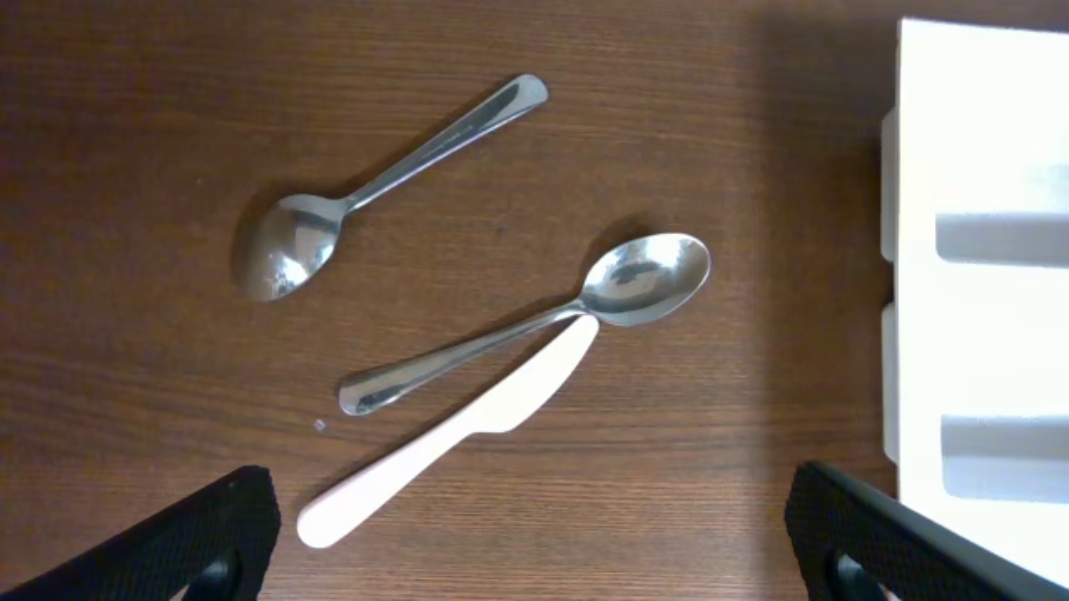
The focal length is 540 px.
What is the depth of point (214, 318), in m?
0.273
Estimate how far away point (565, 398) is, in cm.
27.4
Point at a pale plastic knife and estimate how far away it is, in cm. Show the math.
Pixel: (339, 510)
Edge pixels: (301, 540), (592, 341)
Apparent size = √((592 − 301)² + (540 − 341)²) = 353 px
Real size ≈ 17.2 cm
Depth = focal length × real size / apparent size = 540 × 17.2 / 353 = 26.3 cm
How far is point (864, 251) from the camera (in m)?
0.289
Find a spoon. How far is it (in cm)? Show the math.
Pixel: (652, 272)
Edge pixels: (340, 394), (709, 255)
Apparent size = √((709 − 340)² + (394 − 255)²) = 394 px
Real size ≈ 20.0 cm
Depth = focal length × real size / apparent size = 540 × 20.0 / 394 = 27.4 cm
